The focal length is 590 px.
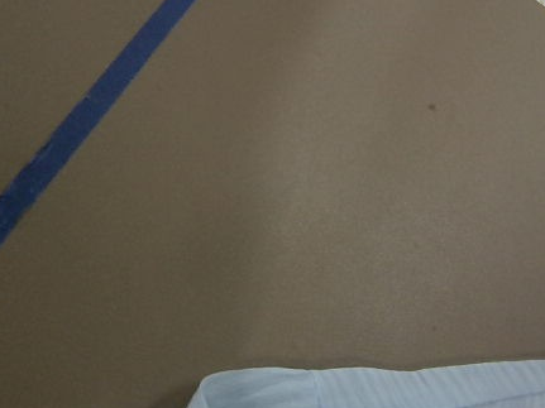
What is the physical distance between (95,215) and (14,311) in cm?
4.0

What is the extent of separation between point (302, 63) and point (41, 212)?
0.129 metres

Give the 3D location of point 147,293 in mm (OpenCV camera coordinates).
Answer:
(-42, 30, 195)

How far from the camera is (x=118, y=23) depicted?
227 mm

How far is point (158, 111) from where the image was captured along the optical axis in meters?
0.221

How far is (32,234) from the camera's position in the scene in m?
0.187

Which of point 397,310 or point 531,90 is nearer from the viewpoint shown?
point 397,310

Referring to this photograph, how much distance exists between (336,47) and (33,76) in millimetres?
134

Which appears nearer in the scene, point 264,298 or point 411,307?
point 264,298

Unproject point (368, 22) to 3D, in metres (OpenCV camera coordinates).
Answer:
(0.046, -0.087, 0.283)

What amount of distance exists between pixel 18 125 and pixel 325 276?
12.4 cm

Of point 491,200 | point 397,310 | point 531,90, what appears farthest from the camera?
point 531,90

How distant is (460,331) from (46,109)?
180mm

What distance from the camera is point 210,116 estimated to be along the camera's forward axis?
229 mm

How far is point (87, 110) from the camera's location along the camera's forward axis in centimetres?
20.9

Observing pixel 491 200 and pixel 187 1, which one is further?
pixel 491 200

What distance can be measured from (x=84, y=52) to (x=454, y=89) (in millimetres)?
175

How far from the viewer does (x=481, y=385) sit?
0.773 ft

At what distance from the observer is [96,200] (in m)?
0.199

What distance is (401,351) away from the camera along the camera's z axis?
227mm

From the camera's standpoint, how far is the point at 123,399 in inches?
7.12

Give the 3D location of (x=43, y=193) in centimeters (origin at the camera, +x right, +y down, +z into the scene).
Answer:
(-7.7, -0.3, 19.3)

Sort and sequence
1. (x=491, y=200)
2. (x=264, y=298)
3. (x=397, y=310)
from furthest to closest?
1. (x=491, y=200)
2. (x=397, y=310)
3. (x=264, y=298)
